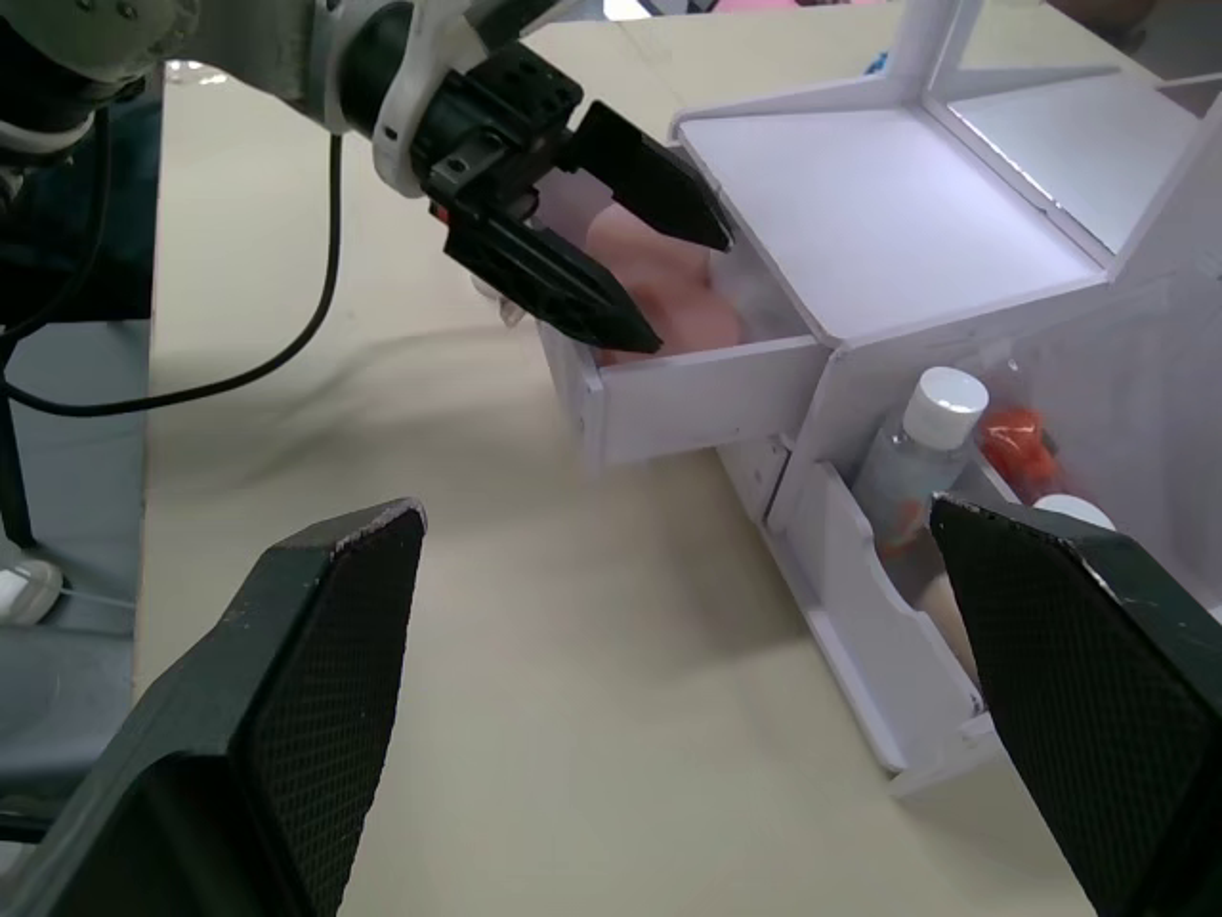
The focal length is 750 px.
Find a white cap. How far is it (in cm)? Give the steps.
Location: (948, 402)
Edges: (926, 446), (963, 373)
Size in pixels = sqrt((963 - 926)^2 + (446 - 373)^2) = 82 px
True size ≈ 2.8 cm
Distance from the camera = focal length * true size / size in pixels = 750 * 2.8 / 82 = 25.6 cm
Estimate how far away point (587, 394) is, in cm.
24.3
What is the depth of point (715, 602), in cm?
32.1
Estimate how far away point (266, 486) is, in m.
0.34
